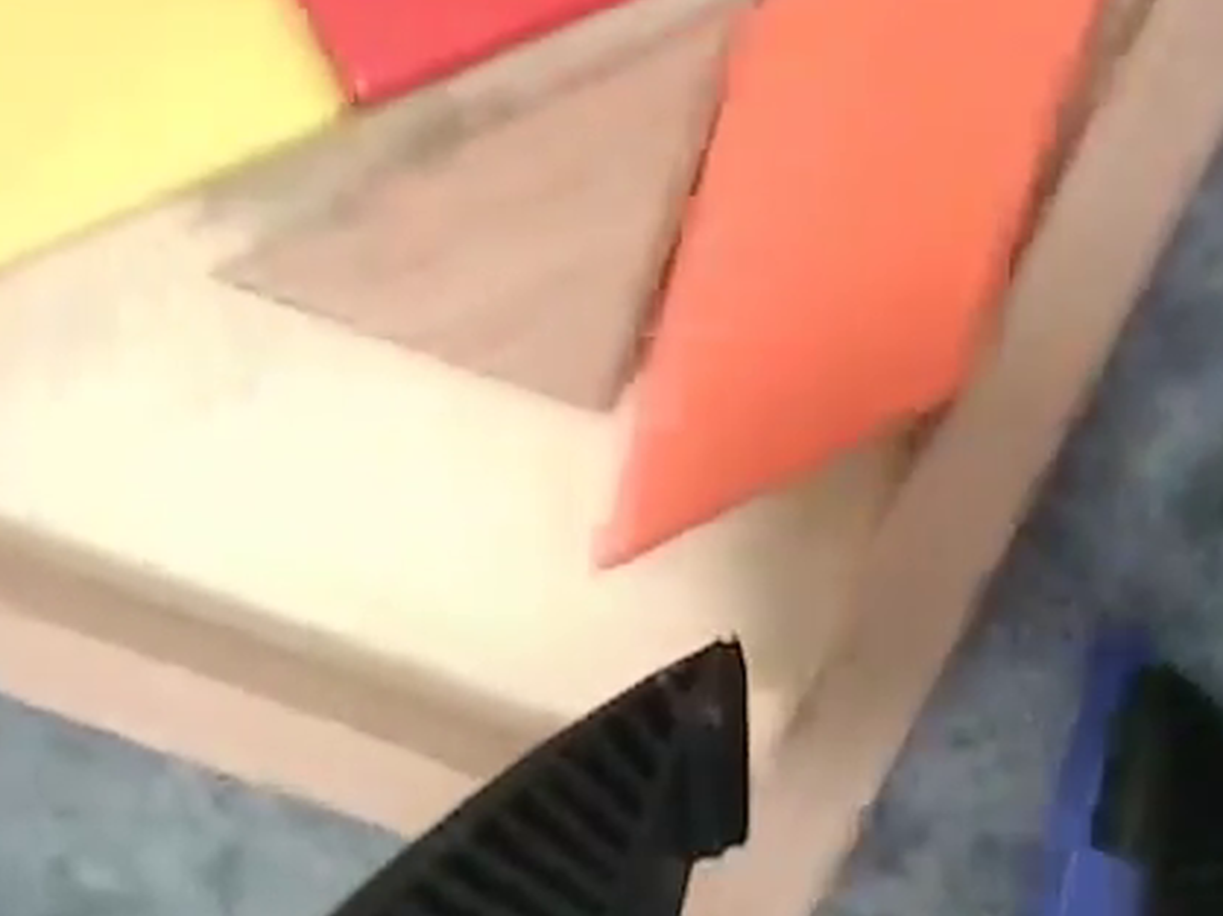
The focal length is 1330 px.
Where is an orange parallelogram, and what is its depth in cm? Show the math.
Location: (882, 212)
Opposite edges: (720, 117), (1030, 217)
Apparent span = √((1030 − 720)² + (217 − 117)²) = 326 px
True span ≈ 2.6 cm
Depth = focal length × true span ÷ apparent span = 1330 × 2.6 ÷ 326 = 10.6 cm
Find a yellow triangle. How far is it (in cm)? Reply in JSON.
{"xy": [59, 39], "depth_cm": 9.9}
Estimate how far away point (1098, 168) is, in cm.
10.4
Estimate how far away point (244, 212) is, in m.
0.11
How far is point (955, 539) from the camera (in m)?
0.12
